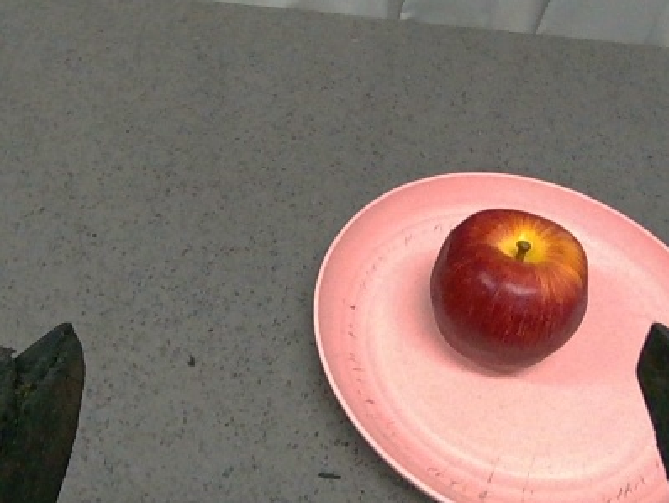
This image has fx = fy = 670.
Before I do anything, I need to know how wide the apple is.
7.4 centimetres.
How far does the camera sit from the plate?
33.5 centimetres.
